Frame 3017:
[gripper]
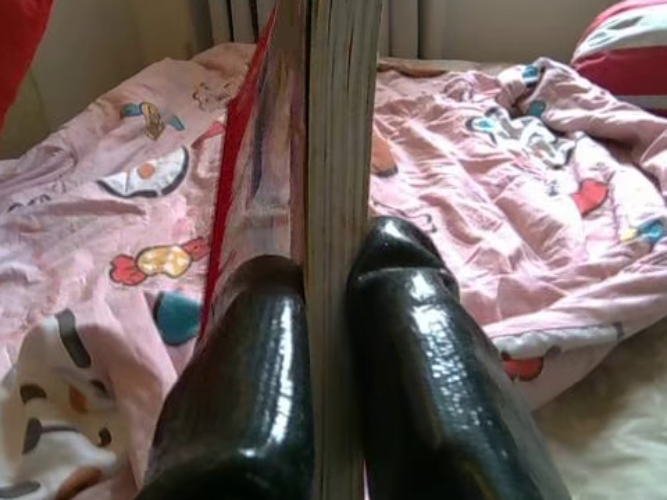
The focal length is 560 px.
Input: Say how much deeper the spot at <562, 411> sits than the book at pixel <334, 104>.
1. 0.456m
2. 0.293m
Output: 2
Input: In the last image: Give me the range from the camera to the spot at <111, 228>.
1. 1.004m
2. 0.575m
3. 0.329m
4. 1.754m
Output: 2
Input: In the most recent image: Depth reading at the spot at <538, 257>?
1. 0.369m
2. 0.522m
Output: 2
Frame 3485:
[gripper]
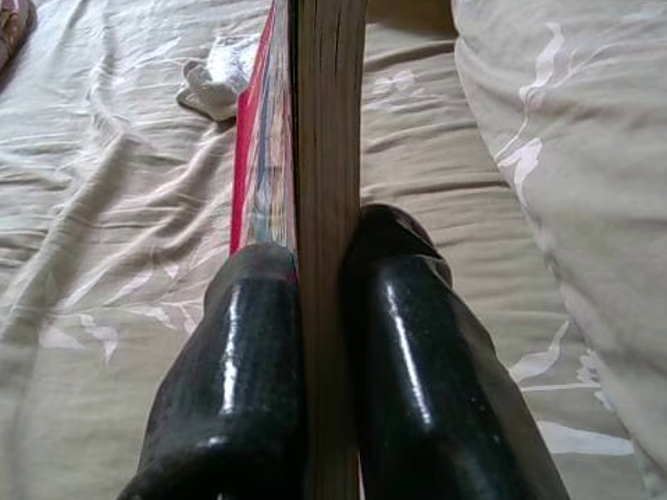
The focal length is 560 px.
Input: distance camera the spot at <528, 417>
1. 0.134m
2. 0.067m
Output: 2
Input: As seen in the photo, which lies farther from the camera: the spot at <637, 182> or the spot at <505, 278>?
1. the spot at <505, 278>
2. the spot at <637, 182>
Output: 1
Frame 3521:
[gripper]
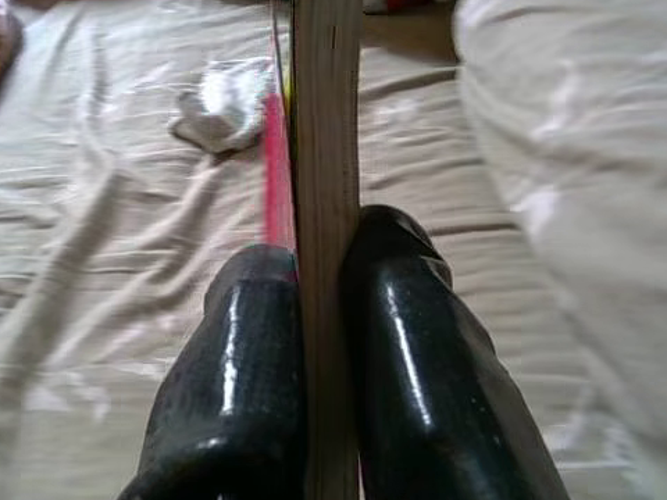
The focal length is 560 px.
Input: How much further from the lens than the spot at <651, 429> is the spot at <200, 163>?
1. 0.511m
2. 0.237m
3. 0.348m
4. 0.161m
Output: 2
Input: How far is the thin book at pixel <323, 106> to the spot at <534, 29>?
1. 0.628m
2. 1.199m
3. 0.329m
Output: 3
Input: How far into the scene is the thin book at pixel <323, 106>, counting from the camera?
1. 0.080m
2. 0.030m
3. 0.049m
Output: 1
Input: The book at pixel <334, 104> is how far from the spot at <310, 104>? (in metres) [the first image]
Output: 0.004m
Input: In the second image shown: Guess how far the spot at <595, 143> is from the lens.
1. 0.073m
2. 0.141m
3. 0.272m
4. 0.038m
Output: 3
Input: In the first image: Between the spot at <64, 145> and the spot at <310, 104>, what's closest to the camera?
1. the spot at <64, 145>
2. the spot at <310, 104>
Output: 2
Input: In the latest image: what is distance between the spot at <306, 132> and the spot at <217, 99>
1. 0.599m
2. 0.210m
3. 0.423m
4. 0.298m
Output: 3
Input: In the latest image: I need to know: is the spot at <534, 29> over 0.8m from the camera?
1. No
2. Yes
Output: 1
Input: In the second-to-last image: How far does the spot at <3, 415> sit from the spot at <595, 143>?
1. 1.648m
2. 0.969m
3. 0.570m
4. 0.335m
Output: 4
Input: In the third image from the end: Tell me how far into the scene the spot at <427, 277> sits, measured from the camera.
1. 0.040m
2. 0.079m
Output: 2
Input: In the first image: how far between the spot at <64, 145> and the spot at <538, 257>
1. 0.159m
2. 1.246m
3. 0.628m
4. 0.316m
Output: 3
